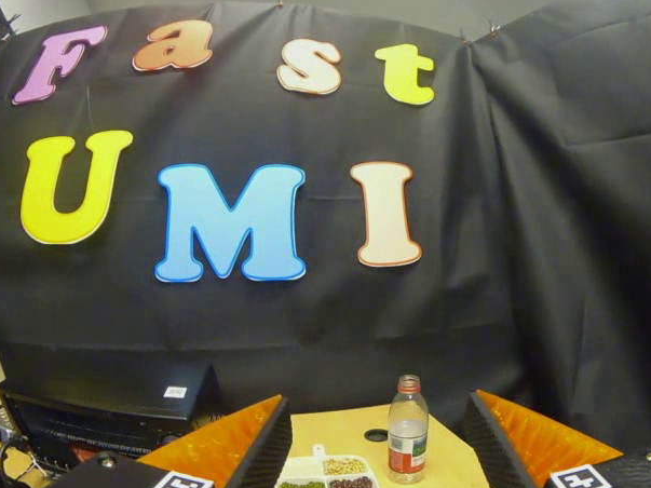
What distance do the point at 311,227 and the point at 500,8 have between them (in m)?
1.514

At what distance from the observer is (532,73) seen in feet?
2.664

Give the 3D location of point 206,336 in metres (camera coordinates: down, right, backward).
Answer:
(0.224, -0.265, -0.707)

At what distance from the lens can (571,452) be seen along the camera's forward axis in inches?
2.77

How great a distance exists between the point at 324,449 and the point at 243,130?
795 millimetres

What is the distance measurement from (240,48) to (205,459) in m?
1.059

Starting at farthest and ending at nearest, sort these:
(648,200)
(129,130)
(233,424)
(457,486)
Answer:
(129,130), (648,200), (457,486), (233,424)

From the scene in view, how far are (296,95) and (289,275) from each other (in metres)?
0.533

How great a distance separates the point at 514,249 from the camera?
0.835 m

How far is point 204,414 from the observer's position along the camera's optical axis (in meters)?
0.417

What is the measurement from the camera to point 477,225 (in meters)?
0.889

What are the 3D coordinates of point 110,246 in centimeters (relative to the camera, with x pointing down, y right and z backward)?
(0.2, -49.4, -68.8)

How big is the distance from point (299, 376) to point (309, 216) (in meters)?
0.415

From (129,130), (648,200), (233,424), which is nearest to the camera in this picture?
(233,424)

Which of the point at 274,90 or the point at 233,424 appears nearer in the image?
the point at 233,424

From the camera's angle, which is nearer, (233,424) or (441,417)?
(233,424)

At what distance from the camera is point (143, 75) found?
2.480 feet

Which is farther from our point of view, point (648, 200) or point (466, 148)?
point (466, 148)

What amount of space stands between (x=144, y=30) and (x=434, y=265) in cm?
117.9

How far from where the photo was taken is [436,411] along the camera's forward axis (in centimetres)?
77.0

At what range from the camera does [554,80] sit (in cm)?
74.3

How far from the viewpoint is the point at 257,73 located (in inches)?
32.87

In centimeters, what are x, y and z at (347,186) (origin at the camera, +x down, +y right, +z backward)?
(-16.0, 5.1, -83.8)
